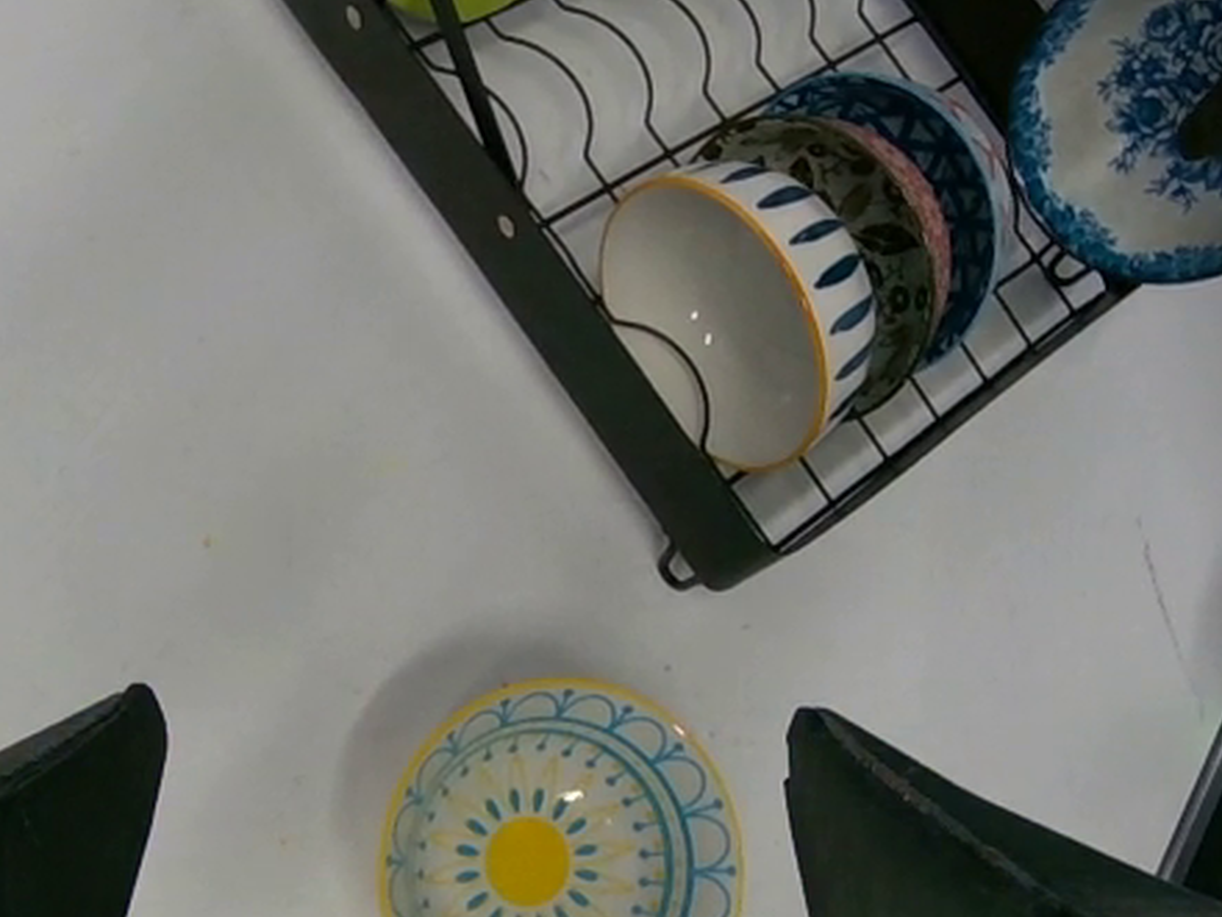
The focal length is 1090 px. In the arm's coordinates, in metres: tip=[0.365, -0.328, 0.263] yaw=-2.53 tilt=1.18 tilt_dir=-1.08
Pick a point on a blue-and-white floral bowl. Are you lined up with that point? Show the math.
Blue-and-white floral bowl: pixel (1140, 40)
Where the gripper would land if lowered vertically: (303, 837)
Gap right in the picture ≈ 0.264 m
Gap up in the picture ≈ 0.278 m
Picture right, in the arm's axes = (cos(yaw), sin(yaw)) = (cos(-2.53), sin(-2.53)) = (-0.819, -0.574)
Picture up, in the arm's axes = (-sin(yaw), cos(yaw)) = (0.574, -0.819)
Move = gap right × picture right + gap up × picture up = 0.264 × (-0.819, -0.574) + 0.278 × (0.574, -0.819) = (-0.057, -0.379) m
Goal = tip + move = (0.365, -0.328) + (-0.057, -0.379) = (0.308, -0.707) m
Distance to move = √((-0.057)² + (-0.379)²) = 0.383 m
Lined up (within 0.02 m)? 0.383 ≥ 0.02, so no
